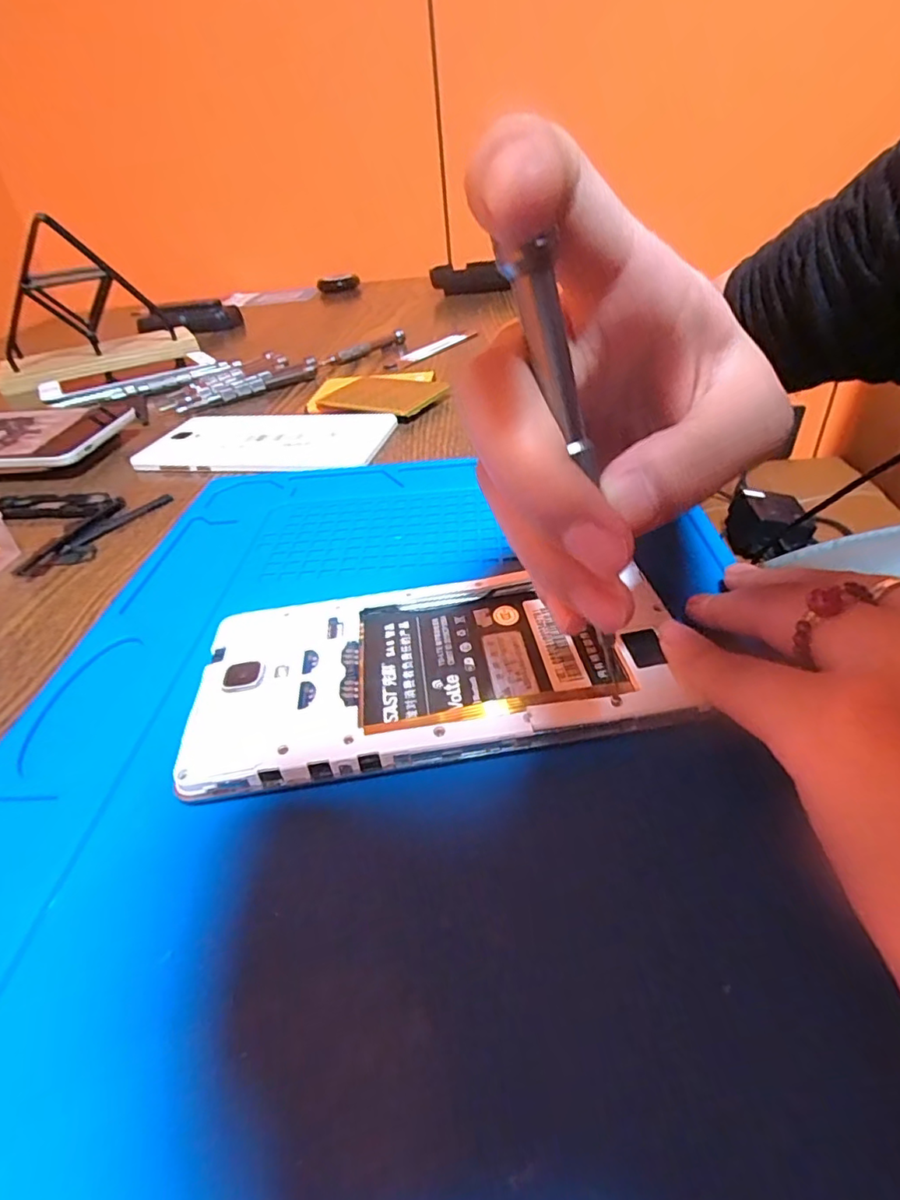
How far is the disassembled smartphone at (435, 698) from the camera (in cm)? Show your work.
Opposite edges: (175, 785), (696, 702)
Physical size across the line of sight ≈ 15.6 cm
Size in the image = √((696 - 175)² + (785 - 702)²) = 528 px
Focal length ≈ 580 px
Depth = focal length · physical size / size in the image = 580 · 15.6 / 528 = 17.1 cm
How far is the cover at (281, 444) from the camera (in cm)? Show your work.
Opposite edges: (146, 446), (387, 443)
Physical size across the line of sight ≈ 14.1 cm
Size in the image = √((387 - 146)² + (446 - 443)²) = 241 px
Depth = focal length · physical size / size in the image = 580 · 14.1 / 241 = 33.9 cm
